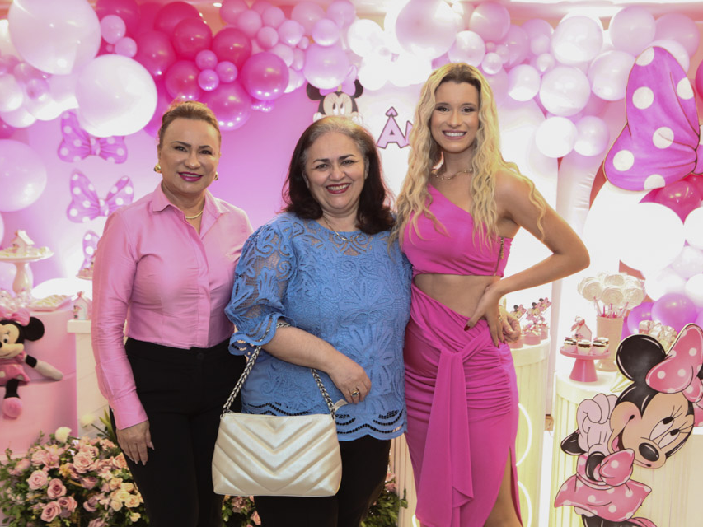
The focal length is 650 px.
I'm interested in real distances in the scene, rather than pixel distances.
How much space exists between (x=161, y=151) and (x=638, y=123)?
294 cm

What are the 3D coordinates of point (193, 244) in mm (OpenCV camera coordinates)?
(-456, -56, 1889)

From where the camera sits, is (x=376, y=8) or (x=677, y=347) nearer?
(x=677, y=347)

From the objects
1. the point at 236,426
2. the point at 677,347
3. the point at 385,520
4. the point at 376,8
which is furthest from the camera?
the point at 376,8

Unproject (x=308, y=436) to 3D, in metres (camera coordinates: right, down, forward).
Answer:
(-0.11, 0.44, 1.66)

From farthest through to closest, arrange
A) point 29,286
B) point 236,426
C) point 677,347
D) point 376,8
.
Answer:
point 376,8, point 29,286, point 677,347, point 236,426

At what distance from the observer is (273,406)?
5.75 feet

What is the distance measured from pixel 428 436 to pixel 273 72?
8.07 feet

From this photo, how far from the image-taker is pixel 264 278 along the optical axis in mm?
1691

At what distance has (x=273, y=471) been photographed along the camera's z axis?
168cm

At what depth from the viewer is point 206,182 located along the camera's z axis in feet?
6.29

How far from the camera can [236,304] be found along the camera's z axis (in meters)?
1.72

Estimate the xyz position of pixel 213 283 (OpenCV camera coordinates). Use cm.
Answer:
(-40, 6, 189)

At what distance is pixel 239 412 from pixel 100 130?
2.25 metres

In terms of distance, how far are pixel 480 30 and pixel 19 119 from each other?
278 cm

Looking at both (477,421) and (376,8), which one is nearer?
(477,421)

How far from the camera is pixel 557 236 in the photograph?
1968mm

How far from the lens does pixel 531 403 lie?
2.90 meters

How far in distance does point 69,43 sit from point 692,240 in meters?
3.64

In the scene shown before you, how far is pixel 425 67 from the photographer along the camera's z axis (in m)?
3.90

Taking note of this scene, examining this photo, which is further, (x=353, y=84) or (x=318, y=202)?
(x=353, y=84)

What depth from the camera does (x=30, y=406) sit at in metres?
3.15

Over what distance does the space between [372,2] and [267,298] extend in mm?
3129
